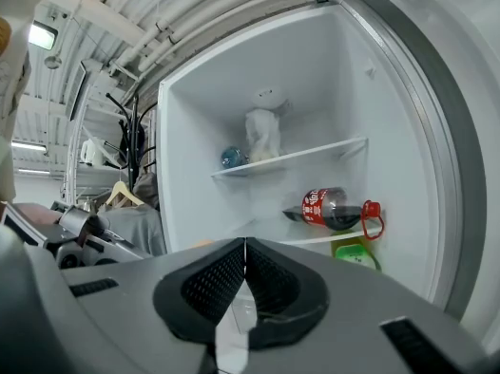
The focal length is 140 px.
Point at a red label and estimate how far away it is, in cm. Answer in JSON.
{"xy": [317, 206], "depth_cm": 31.6}
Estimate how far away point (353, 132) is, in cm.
31.9
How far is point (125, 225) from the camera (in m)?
0.474
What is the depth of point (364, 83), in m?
0.193
